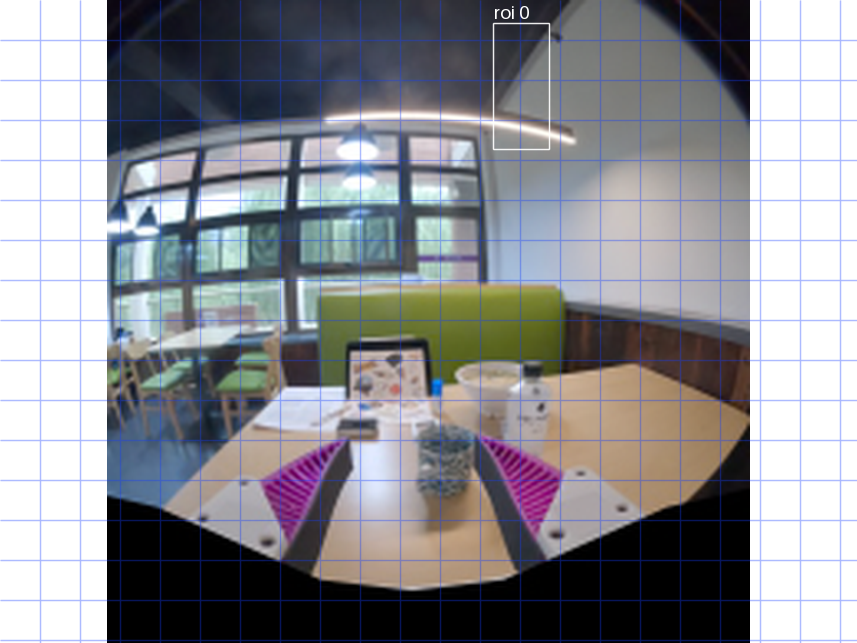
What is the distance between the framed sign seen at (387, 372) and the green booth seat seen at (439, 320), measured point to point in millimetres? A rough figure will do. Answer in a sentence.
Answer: Going straight from the framed sign seen at (387, 372) to the green booth seat seen at (439, 320) covers 637 mm.
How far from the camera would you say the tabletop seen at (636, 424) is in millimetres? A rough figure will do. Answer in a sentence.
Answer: The tabletop seen at (636, 424) has a depth from the camera of 503 mm.
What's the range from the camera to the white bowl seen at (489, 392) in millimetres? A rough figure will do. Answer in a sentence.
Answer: Seen from the camera, the white bowl seen at (489, 392) lies at a depth of 572 mm.
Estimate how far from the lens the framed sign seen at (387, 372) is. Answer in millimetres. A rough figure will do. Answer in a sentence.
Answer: The framed sign seen at (387, 372) appears at a camera distance of 817 mm.
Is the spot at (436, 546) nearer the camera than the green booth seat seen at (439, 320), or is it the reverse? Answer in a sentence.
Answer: In this photo, of the spot at (436, 546) and the green booth seat seen at (439, 320), the one closer to the camera is the spot at (436, 546).
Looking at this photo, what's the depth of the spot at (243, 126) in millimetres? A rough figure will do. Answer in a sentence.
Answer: The depth of the spot at (243, 126) is 2134 mm.
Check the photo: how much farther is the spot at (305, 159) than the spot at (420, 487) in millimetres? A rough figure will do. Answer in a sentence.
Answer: Subtracting the depth of the spot at (420, 487) from that of the spot at (305, 159) gives 2371 mm.
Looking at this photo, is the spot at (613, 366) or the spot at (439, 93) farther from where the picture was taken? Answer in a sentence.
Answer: Out of the spot at (613, 366) and the spot at (439, 93), the one further from the camera is the spot at (439, 93).
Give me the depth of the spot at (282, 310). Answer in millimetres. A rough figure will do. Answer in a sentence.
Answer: The picture puts the spot at (282, 310) at a depth of 2924 mm.
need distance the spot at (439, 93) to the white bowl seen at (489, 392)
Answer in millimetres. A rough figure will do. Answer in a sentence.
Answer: The distance of the spot at (439, 93) from the white bowl seen at (489, 392) is about 3253 mm.
